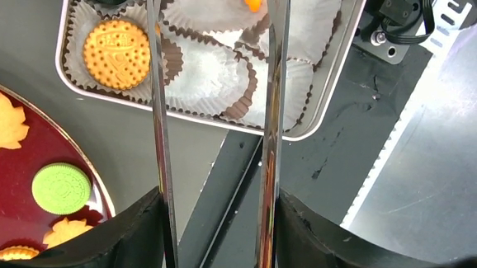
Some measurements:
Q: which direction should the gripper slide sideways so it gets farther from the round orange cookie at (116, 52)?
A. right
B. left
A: A
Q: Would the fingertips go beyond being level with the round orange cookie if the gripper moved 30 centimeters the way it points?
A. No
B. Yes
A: B
